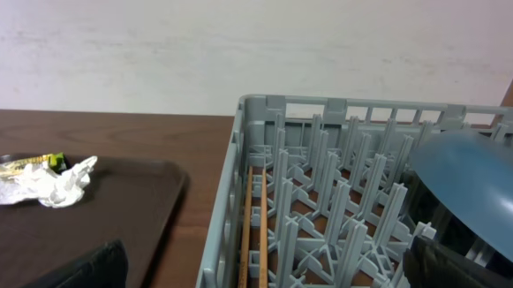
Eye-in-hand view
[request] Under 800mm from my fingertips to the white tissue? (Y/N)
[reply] Y
